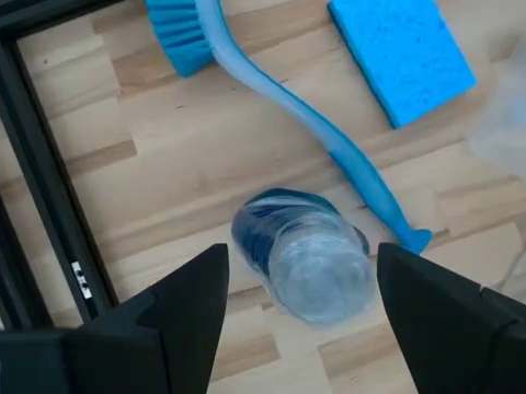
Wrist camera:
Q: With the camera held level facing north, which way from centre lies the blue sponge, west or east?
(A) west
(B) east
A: B
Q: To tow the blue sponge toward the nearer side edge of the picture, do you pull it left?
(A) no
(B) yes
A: A
